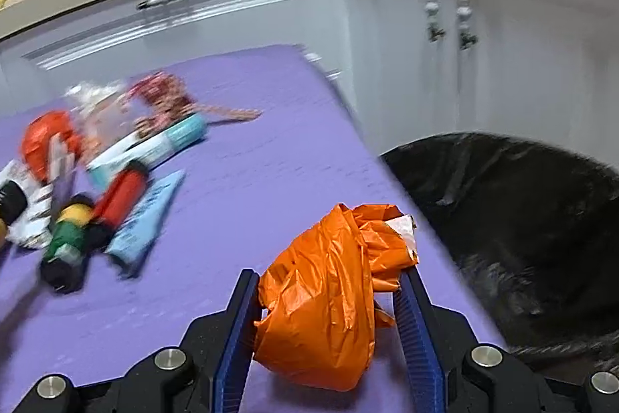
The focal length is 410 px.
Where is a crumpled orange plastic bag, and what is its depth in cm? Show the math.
Pixel: (331, 311)
Endpoints: (268, 266), (379, 306)
Apparent size = √((379 − 268)² + (306 − 266)²) = 118 px
True size ≈ 3.1 cm
Depth = focal length × true size ÷ apparent size = 410 × 3.1 ÷ 118 = 10.8 cm
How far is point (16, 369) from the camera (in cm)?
13.5
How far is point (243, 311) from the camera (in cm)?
9.6
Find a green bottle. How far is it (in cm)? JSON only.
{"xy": [67, 244], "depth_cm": 18.2}
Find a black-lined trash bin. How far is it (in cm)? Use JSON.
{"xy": [542, 237], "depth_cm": 39.1}
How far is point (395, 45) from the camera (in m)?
0.817
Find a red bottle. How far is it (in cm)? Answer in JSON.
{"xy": [120, 201], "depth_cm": 21.5}
